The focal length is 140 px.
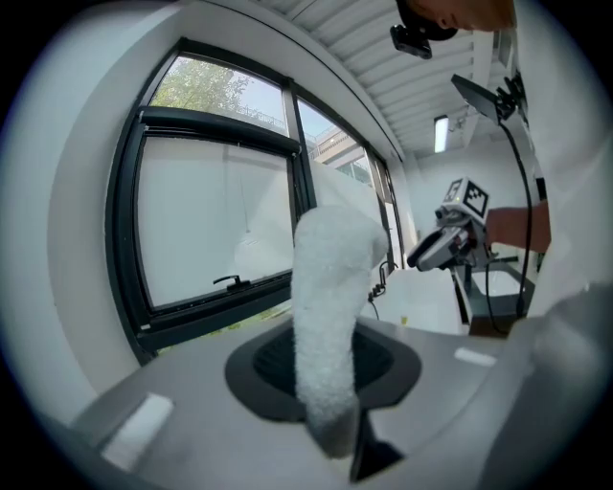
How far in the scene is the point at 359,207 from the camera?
146.6 centimetres

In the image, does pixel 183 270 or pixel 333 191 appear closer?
pixel 183 270

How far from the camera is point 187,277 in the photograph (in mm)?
451

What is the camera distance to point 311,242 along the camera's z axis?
0.280 ft

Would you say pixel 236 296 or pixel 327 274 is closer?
pixel 327 274

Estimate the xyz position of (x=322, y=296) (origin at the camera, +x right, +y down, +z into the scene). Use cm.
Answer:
(0.7, 3.1, 7.9)

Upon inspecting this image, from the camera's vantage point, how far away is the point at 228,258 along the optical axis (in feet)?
1.911

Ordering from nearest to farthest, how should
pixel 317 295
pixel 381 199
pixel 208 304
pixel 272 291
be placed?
pixel 317 295
pixel 208 304
pixel 272 291
pixel 381 199

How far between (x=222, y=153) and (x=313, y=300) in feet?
2.560

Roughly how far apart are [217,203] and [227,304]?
41.9 centimetres

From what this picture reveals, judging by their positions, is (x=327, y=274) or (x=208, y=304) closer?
(x=327, y=274)

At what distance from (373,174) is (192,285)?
250.0 centimetres

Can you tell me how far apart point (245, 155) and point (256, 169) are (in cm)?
9.3

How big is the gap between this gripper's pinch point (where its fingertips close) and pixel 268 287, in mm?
523

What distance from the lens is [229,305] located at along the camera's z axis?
45.3cm

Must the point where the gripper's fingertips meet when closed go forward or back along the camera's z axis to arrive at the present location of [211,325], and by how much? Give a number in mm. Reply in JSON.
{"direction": "forward", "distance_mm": 277}

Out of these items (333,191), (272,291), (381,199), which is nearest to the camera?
(272,291)

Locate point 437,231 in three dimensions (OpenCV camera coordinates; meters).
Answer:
(0.257, -0.024, 0.238)

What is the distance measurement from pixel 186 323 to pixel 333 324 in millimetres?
518

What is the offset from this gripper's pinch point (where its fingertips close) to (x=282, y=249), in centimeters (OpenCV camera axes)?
(-16.6, -1.6, 69.2)

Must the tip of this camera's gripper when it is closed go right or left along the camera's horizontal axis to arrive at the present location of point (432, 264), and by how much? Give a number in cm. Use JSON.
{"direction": "right", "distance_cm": 19.2}

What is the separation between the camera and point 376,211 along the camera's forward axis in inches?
74.54

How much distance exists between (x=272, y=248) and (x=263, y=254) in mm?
60

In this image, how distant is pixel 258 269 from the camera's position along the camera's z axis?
0.686m

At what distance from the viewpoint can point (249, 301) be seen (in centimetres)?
50.9

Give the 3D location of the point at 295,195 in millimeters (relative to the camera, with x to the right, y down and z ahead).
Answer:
(-87, -279, 830)

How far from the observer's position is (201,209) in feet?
1.652
